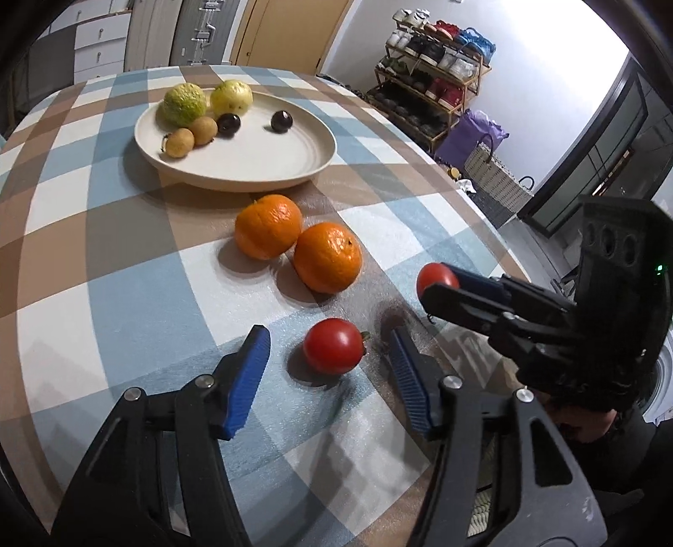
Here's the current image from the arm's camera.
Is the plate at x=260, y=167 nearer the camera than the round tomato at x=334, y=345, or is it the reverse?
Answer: the round tomato
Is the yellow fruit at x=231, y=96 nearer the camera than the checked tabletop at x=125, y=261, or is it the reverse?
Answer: the checked tabletop
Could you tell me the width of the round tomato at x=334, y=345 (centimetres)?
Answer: around 3.6 centimetres
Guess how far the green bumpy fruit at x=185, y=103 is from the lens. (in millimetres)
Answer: around 207 millimetres
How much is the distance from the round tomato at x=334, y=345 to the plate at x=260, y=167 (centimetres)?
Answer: around 19.4 centimetres
